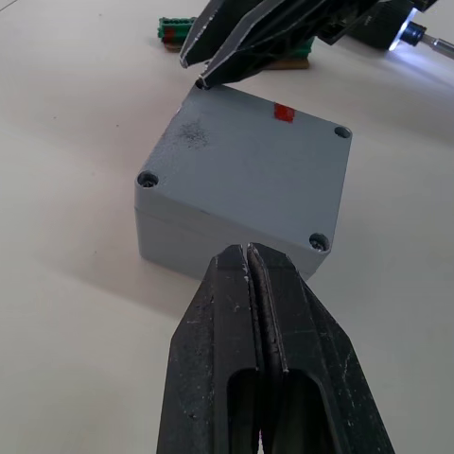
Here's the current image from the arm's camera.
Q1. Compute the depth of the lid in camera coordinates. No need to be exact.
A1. Roughly 15 centimeters.

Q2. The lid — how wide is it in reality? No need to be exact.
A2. Roughly 7 centimeters.

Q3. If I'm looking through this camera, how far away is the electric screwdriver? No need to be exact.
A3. Roughly 29 centimeters.

